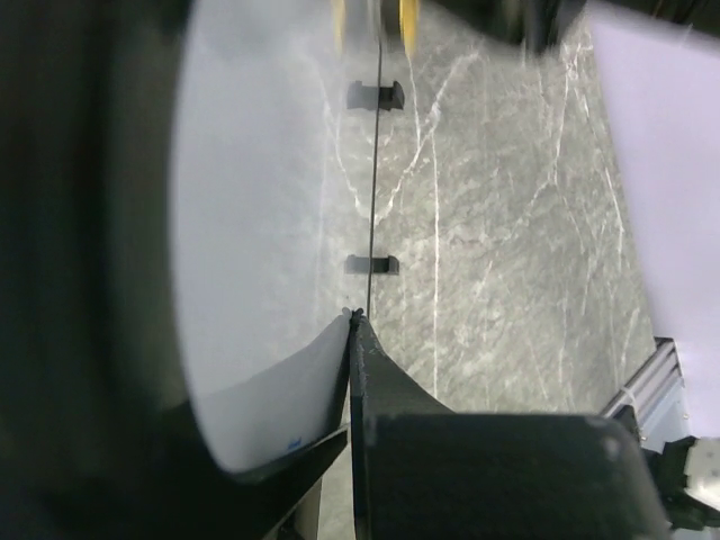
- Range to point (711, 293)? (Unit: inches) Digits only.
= 26.6
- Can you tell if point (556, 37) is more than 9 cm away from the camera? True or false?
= true
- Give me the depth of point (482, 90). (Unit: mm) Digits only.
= 484
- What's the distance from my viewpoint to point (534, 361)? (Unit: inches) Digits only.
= 20.3
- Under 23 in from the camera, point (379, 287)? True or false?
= true
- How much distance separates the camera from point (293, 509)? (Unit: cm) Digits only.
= 6.9
